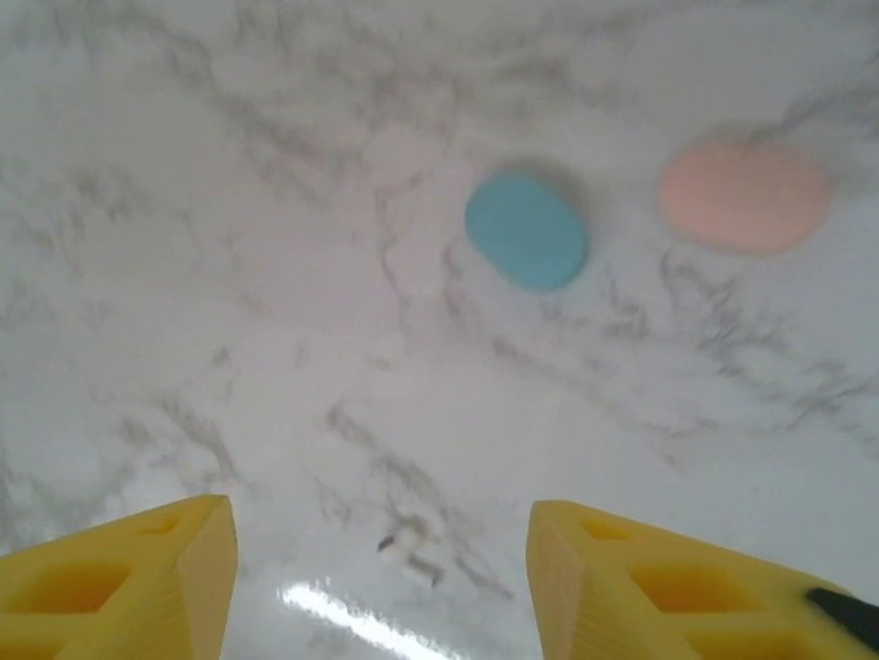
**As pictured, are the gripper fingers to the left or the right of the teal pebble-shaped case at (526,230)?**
left

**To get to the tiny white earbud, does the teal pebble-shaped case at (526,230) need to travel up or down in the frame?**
down

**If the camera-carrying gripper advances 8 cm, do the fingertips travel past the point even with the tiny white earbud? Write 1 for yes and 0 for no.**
0

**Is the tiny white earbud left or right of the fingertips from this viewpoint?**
right

